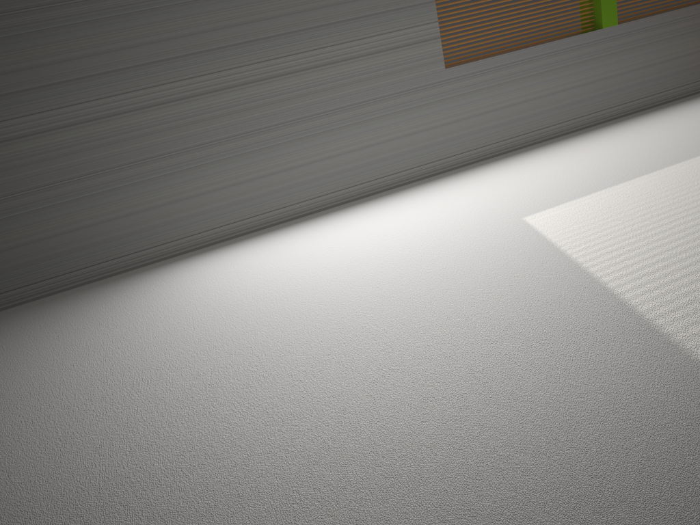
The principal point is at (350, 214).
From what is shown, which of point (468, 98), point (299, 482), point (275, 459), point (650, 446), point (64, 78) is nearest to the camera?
point (650, 446)

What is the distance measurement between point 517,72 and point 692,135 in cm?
114

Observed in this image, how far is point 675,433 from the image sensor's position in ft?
4.89

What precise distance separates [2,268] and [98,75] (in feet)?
3.77

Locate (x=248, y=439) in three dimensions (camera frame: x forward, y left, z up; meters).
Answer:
(1.81, 0.30, -0.67)

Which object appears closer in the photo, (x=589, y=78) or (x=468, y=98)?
(x=468, y=98)

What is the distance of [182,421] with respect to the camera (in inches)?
77.3

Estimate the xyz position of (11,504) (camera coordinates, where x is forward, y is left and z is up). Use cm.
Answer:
(174, 98, -84)

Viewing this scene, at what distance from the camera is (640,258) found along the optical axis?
7.77 ft

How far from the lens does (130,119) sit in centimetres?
327

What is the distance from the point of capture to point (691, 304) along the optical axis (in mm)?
2003

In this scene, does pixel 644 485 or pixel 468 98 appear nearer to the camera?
pixel 644 485

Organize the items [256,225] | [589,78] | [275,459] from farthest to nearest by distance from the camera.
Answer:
1. [589,78]
2. [256,225]
3. [275,459]

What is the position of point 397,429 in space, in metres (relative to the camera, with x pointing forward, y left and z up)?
(1.71, -0.13, -0.61)

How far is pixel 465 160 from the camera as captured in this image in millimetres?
4082

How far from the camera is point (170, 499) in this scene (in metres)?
1.63

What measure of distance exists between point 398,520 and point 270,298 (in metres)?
1.43

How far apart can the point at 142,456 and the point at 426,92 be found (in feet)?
9.07

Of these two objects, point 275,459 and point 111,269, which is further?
point 111,269

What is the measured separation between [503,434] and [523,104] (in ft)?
9.74

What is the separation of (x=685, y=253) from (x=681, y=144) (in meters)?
1.53

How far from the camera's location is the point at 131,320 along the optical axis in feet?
9.17

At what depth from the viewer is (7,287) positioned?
3247 millimetres
